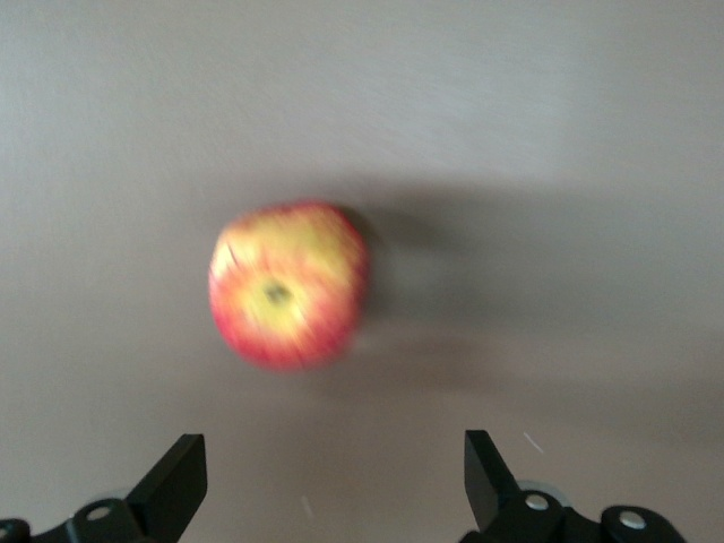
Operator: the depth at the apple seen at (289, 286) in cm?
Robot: roughly 16.2 cm
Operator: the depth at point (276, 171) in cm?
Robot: roughly 21.1 cm
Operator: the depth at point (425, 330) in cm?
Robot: roughly 22.1 cm
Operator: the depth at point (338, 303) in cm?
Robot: roughly 16.3 cm
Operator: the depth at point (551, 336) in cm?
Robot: roughly 21.3 cm
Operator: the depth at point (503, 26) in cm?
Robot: roughly 18.1 cm
